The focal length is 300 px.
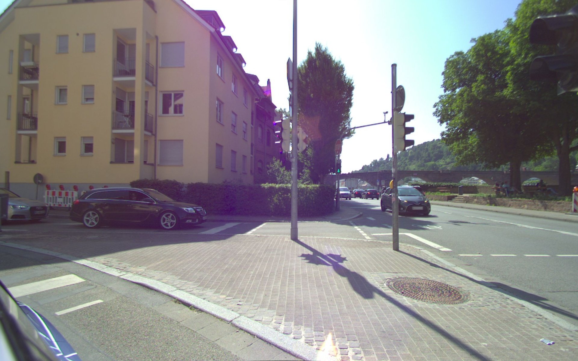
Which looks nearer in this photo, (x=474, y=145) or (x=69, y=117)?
(x=69, y=117)

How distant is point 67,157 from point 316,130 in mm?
14331

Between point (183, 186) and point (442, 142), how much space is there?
2547 centimetres

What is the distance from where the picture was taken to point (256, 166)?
2954 centimetres

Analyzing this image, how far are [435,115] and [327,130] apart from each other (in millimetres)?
18967

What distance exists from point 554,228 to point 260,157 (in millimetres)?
23647

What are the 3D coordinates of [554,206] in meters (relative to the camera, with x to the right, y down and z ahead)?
(16.31, 1.57, 18.11)

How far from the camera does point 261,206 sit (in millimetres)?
15131

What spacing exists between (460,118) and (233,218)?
22.7 metres

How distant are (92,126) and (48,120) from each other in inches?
106

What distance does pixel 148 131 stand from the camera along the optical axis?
1702 cm

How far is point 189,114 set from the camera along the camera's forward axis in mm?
17117

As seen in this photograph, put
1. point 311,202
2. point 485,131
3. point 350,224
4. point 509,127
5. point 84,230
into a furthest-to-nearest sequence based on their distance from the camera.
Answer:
point 485,131 → point 509,127 → point 311,202 → point 350,224 → point 84,230

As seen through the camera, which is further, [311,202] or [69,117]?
[69,117]

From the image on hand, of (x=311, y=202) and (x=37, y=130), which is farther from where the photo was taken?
(x=37, y=130)

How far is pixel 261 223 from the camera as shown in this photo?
13449 millimetres

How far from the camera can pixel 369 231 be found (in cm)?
1007

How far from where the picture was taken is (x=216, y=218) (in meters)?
14.0

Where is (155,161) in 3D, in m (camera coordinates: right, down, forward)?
(-7.41, -1.02, 17.24)

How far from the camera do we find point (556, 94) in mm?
21359

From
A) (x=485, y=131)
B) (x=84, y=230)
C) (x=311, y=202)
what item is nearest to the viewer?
(x=84, y=230)

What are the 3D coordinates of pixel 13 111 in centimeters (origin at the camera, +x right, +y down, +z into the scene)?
(-1525, -371, 1688)

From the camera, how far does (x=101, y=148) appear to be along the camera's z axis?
16.2m
